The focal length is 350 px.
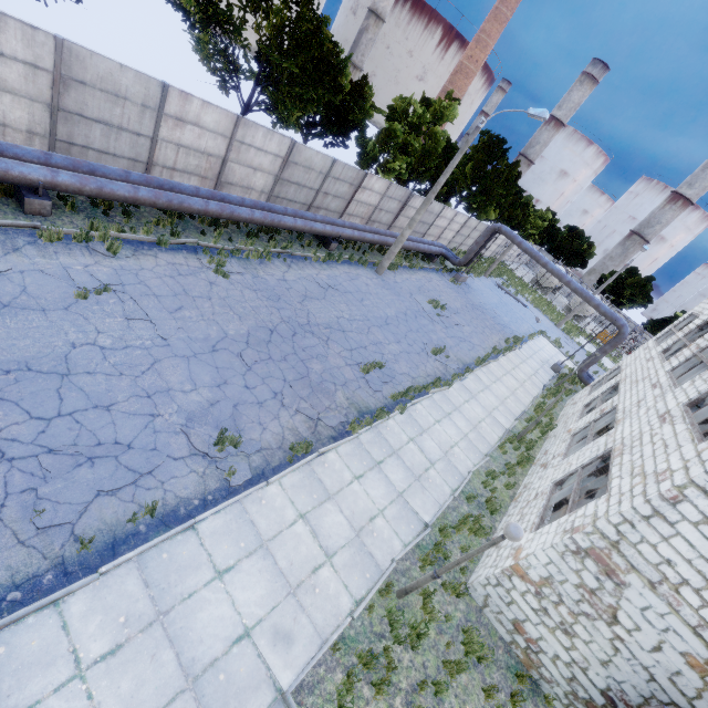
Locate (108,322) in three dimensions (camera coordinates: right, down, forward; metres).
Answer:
(-6.00, -0.77, 8.66)

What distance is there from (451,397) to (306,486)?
869cm

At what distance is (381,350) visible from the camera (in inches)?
583

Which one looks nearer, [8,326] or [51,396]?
[51,396]

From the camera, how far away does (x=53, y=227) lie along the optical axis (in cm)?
970

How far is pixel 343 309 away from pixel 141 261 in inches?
305

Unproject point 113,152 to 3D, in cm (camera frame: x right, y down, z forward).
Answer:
(-850, -713, 1250)

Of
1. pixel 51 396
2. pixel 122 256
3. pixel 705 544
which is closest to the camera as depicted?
pixel 705 544

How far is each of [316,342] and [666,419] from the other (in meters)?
10.1

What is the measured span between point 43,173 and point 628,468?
634 inches

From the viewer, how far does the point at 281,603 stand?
21.0 feet

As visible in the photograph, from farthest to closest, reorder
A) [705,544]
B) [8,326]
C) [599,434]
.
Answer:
[599,434], [8,326], [705,544]

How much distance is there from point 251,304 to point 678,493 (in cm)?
1171

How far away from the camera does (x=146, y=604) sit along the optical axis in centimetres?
545

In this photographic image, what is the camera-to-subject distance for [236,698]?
525 cm

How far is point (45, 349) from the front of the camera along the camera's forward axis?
7395 mm

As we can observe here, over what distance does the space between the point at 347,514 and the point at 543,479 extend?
729cm

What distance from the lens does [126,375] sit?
794 centimetres

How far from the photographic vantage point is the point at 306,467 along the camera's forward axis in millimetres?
8766

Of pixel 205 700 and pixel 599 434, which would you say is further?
pixel 599 434

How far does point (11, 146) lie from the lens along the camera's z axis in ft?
30.7

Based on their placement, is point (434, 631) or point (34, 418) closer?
point (34, 418)

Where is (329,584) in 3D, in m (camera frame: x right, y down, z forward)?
(-0.50, 4.62, 7.09)
